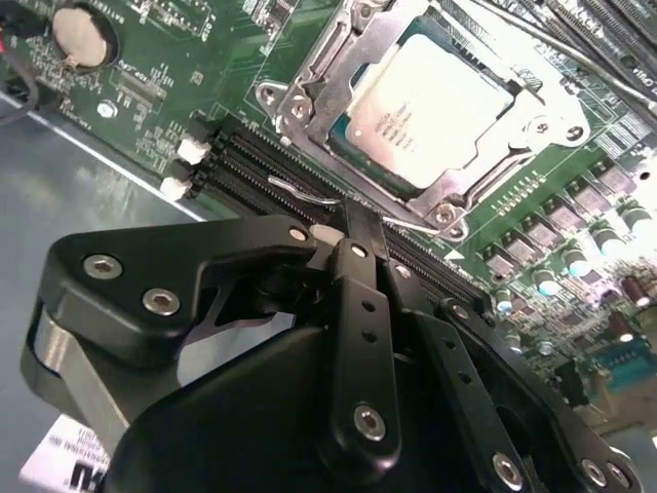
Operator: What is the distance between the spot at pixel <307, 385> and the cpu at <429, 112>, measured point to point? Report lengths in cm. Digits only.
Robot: 10.3
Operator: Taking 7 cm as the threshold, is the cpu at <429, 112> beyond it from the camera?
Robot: Yes.
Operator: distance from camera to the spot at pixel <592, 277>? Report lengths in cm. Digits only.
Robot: 17.6
